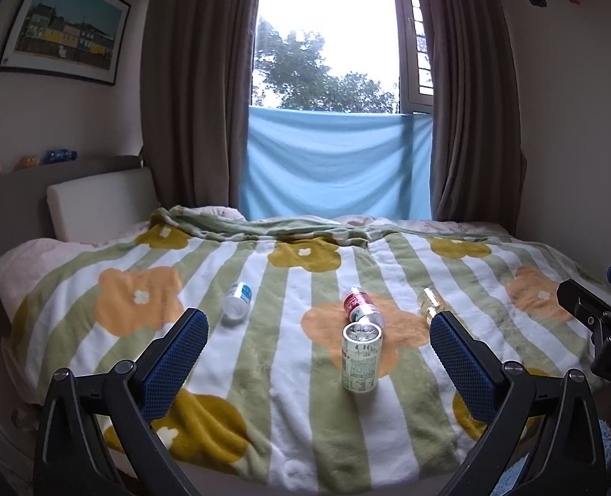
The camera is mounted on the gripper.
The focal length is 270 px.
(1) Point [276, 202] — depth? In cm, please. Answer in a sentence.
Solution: Seen from the camera, point [276, 202] lies at a depth of 146.0 cm.
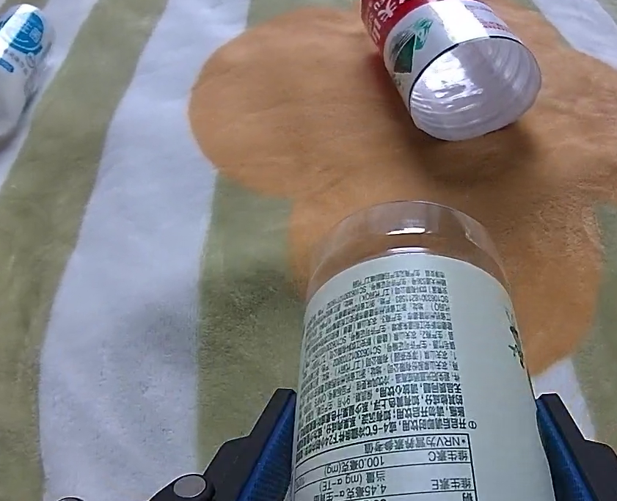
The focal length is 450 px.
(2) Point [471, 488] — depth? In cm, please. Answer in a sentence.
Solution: Seen from the camera, point [471, 488] lies at a depth of 7.1 cm.
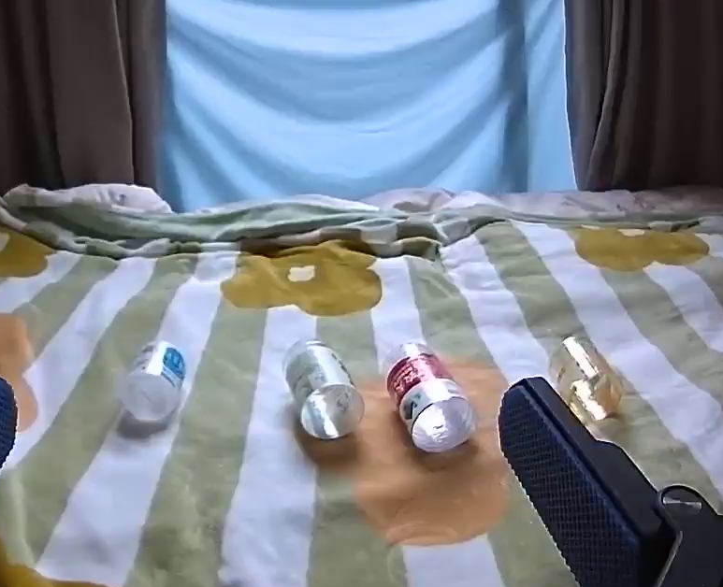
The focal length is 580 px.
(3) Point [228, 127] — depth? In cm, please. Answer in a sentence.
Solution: Seen from the camera, point [228, 127] lies at a depth of 137.9 cm.
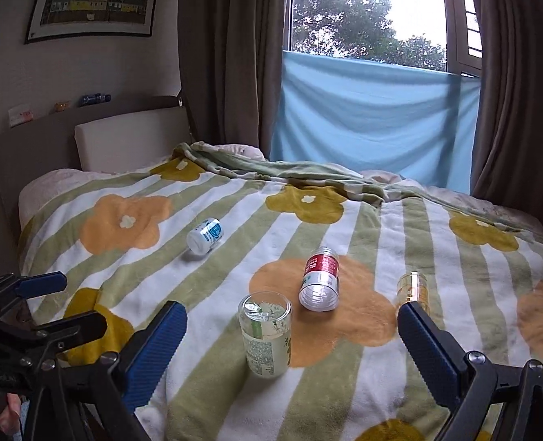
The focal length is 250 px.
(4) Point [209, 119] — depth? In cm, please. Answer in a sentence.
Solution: Seen from the camera, point [209, 119] lies at a depth of 128.6 cm.
